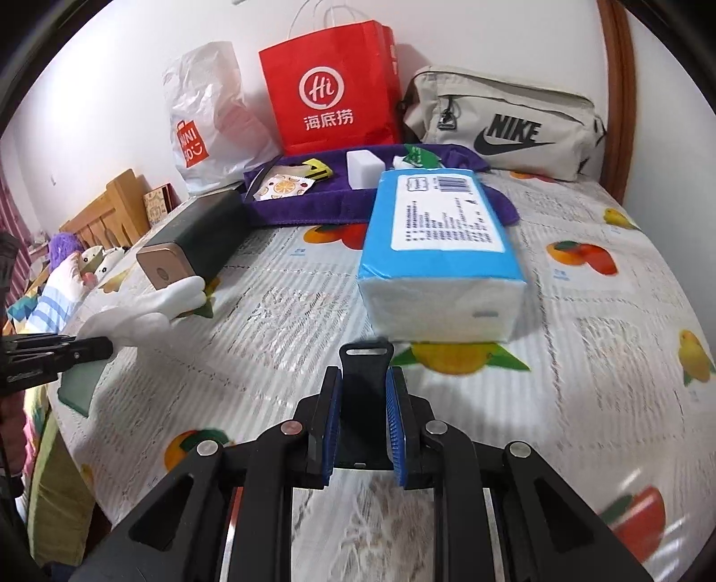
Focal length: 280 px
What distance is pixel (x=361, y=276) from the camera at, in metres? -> 0.138 metres
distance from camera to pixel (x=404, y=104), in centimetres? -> 41.9 centimetres
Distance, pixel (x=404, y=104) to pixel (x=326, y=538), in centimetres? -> 59.5 centimetres
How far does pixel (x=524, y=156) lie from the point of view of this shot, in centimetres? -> 34.1 centimetres
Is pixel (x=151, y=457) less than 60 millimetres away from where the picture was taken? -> no
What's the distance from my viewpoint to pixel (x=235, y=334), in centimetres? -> 19.8 centimetres
